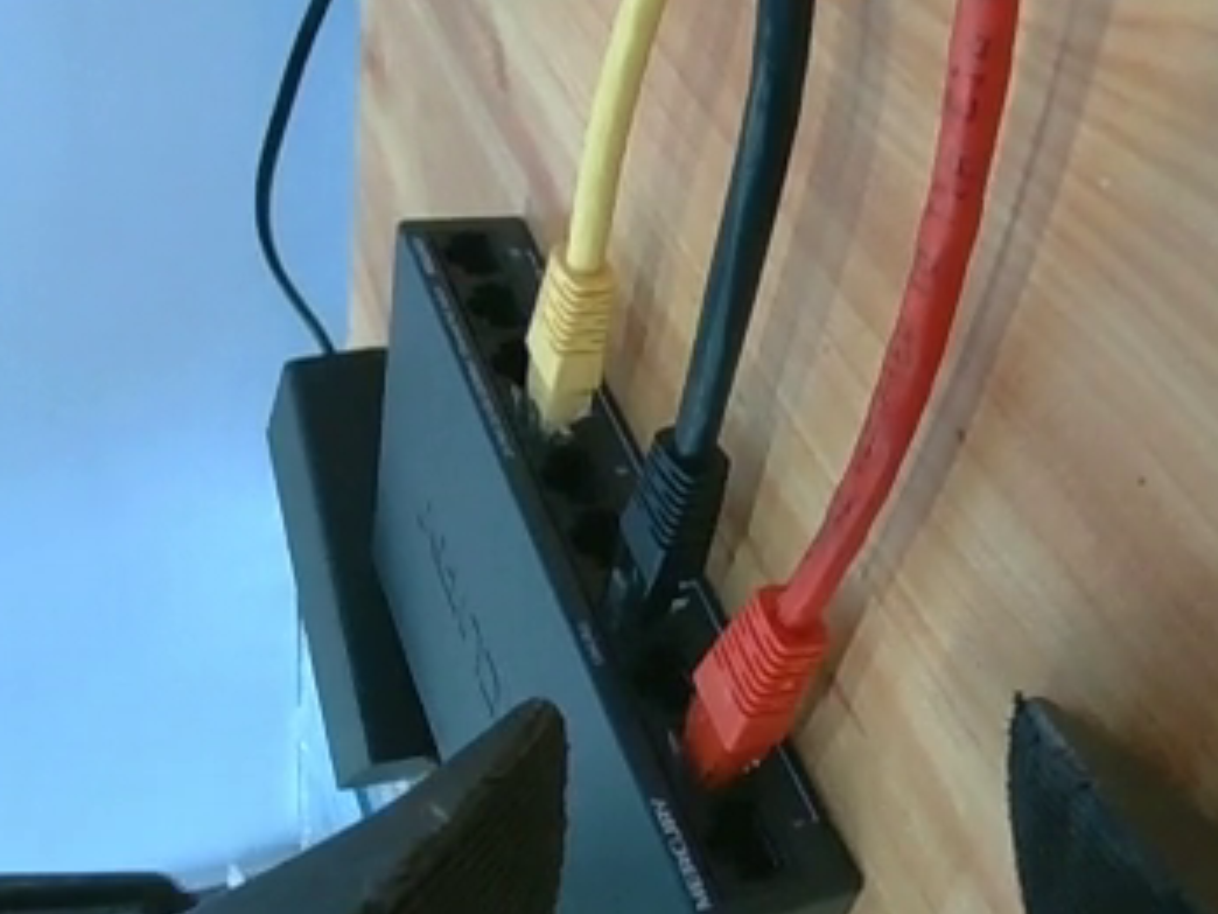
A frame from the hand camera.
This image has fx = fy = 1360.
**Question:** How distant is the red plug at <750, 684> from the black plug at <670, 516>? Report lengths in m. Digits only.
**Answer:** 0.03

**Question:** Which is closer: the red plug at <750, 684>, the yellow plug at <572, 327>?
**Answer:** red plug

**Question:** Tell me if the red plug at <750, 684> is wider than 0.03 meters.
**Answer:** No.

